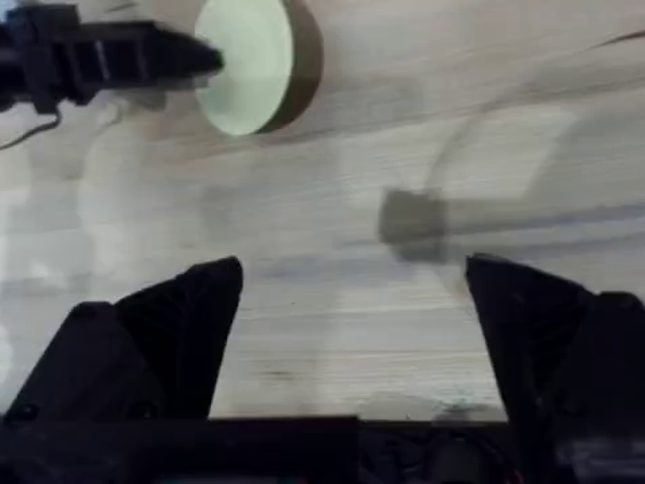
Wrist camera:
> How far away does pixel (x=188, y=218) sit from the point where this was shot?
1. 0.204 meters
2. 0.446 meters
2.
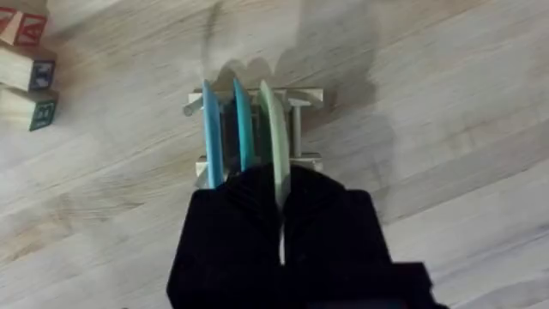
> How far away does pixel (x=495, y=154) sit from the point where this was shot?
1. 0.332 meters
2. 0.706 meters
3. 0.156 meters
1.
